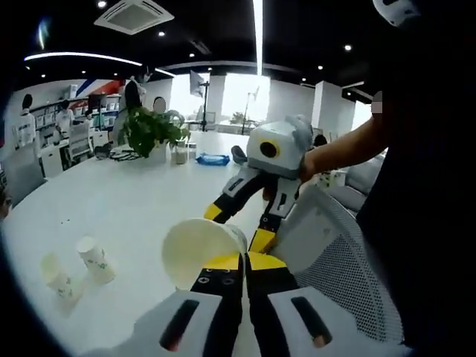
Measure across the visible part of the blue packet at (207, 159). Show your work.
True span: about 17.4 cm
Edges: (196, 158), (228, 161)
Span in pixels = sqrt((228 - 196)^2 + (161 - 158)^2) = 32 px
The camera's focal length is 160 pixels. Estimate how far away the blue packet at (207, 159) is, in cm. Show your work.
Depth = focal length * true span / span in pixels = 160 * 17.4 / 32 = 87.0 cm
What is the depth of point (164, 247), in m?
0.111
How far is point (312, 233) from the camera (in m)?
0.293
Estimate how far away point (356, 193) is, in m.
1.496
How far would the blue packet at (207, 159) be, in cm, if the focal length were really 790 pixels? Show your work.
Depth = focal length * true span / span in pixels = 790 * 17.4 / 32 = 429.6 cm
